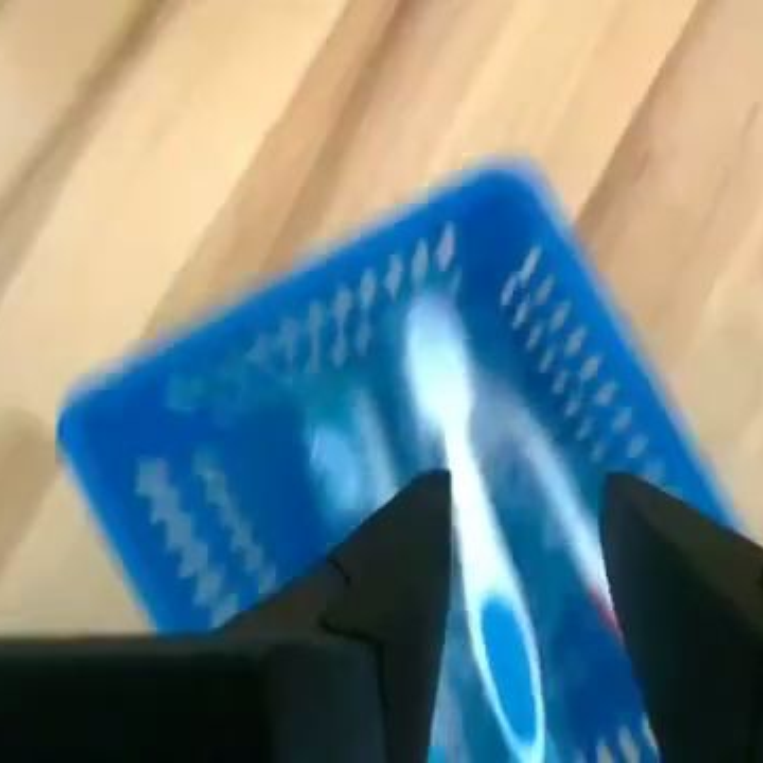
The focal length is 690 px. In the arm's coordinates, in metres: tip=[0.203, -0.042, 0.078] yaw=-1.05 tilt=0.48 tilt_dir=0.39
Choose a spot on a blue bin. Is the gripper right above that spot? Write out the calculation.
Blue bin: at (384, 475)
Where the gripper would land: (483, 492)
Error right in the picture ≈ -0.028 m
Error up in the picture ≈ 0.004 m
Picture right, in the arm's axes = (cos(yaw), sin(yaw)) = (cos(-1.05), sin(-1.05)) = (0.498, -0.867)
Picture up, in the arm's axes = (-sin(yaw), cos(yaw)) = (0.867, 0.498)
Move = error right × picture right + error up × picture up = -0.028 × (0.498, -0.867) + 0.004 × (0.867, 0.498) = (-0.010, 0.026) m
New position = tip + move = (0.203, -0.042) + (-0.010, 0.026) = (0.193, -0.016) m
Length of the move = √((-0.010)² + 0.026²) = 0.028 m
Lined up (within 0.02 m)? 0.028 ≥ 0.02, so no
